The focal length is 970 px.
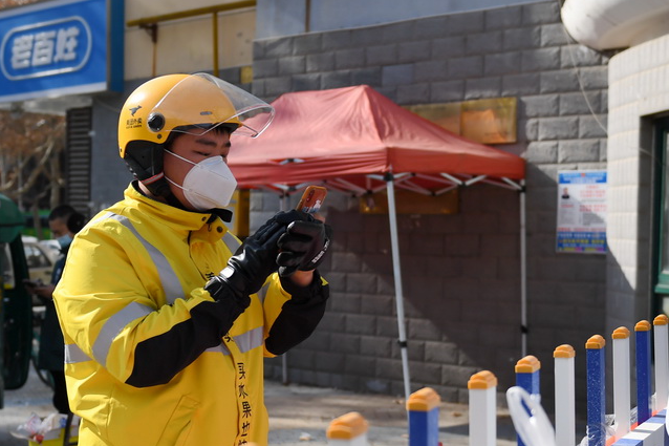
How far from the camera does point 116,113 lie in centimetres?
1340

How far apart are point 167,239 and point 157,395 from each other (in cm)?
41

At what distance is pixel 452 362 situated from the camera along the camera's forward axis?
9.48 metres

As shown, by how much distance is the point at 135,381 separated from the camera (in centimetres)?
217

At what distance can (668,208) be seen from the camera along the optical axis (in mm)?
7603

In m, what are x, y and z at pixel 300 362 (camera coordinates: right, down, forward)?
(-0.38, 1.54, 10.64)

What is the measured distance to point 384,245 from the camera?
32.8 ft

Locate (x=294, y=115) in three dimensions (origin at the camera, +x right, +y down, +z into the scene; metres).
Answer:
(-0.39, -1.02, 9.32)

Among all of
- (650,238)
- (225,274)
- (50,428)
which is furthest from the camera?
(650,238)

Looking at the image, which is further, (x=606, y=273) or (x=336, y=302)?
(x=336, y=302)

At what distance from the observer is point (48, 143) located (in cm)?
3054

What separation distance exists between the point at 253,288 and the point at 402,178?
7.23 m

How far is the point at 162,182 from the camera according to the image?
2.52 m

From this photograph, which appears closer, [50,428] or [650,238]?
[50,428]

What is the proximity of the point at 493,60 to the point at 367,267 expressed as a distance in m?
2.49

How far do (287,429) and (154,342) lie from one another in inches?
253

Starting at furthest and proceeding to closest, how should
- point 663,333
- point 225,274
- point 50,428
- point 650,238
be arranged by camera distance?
1. point 650,238
2. point 50,428
3. point 663,333
4. point 225,274

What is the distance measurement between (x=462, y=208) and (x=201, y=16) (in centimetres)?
511

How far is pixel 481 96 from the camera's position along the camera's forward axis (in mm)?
9257

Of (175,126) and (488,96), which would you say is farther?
(488,96)

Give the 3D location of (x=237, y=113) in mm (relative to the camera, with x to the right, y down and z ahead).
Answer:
(-262, -294, 2626)

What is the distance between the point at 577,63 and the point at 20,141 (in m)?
24.5

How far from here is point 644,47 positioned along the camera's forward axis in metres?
7.49
